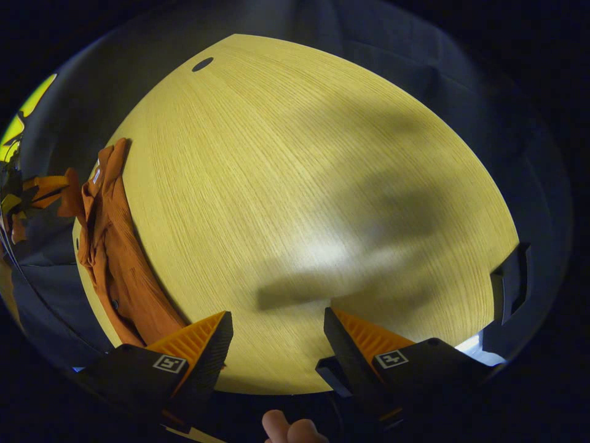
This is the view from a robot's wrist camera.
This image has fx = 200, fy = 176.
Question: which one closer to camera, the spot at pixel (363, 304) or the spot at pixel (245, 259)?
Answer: The spot at pixel (363, 304)

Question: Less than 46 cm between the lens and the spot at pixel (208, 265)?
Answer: Yes

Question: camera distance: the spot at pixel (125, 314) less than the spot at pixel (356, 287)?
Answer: No

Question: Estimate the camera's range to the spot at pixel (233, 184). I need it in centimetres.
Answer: 19.1 cm

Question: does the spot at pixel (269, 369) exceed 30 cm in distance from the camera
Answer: No

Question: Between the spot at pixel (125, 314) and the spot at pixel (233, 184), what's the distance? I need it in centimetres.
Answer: 37.4 cm

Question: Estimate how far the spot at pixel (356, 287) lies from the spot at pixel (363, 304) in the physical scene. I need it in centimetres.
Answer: 1.9 cm

